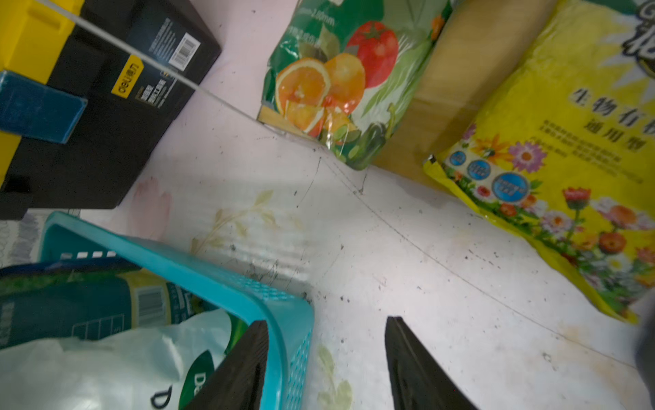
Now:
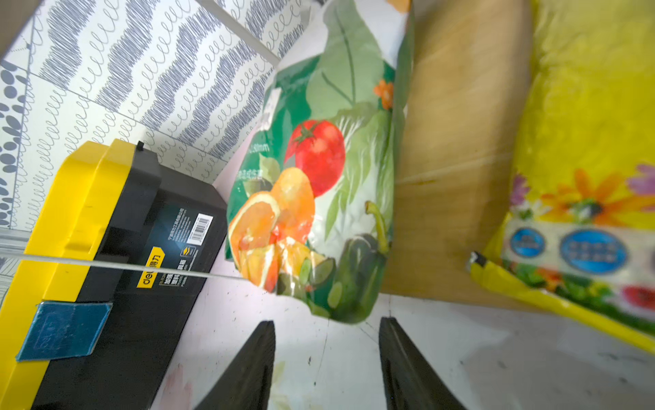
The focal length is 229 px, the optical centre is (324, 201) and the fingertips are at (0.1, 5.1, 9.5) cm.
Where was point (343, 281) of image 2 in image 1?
[360, 146]
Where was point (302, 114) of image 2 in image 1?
[375, 12]
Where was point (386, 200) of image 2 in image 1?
[401, 107]
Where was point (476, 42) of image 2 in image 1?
[510, 5]
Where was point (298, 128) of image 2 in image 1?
[368, 24]
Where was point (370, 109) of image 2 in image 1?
[423, 36]
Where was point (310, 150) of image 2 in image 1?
[373, 50]
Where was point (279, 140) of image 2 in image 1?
[347, 23]
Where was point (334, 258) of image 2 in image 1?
[361, 131]
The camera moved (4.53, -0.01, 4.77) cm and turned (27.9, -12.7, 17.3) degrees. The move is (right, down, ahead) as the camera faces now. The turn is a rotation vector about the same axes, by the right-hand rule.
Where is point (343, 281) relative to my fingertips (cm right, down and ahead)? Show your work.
In image 1: (360, 146)
Lens distortion: small
With the camera's turn undone = (360, 146) rotated by (-27.9, 12.7, -17.3) degrees = (413, 242)
Disparity in x = 413 - 343 = 70 px
Pixels from centre = 413 - 324 = 89 px
Depth = (focal length * move right - pixels from centre * move ahead) / disparity = (229 * 4.53 - 89 * 4.77) / 70 = (1037.37 - 424.53) / 70 = 612.84 / 70 = 8.8 cm
Right of the camera ≈ 0.7 cm
Down from the camera ≈ 2.9 cm
Offset = (right, down, depth) - fingertips = (0.7, 2.9, 8.8) - (0.1, 5.1, 9.5) = (0.6, -2.2, -0.7) cm
Between the fingers? no
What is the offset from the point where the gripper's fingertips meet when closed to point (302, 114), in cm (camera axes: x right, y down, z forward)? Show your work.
In image 1: (375, 12)
Lens distortion: small, but non-square pixels can throw off triangulation
Depth by eye ≈ 10.8 cm
Right of the camera ≈ -1.0 cm
Down from the camera ≈ -3.8 cm
Offset = (right, down, depth) - fingertips = (-1.0, -3.8, 10.8) - (0.1, 5.1, 9.5) = (-1.1, -8.9, 1.3) cm
Between the fingers? no
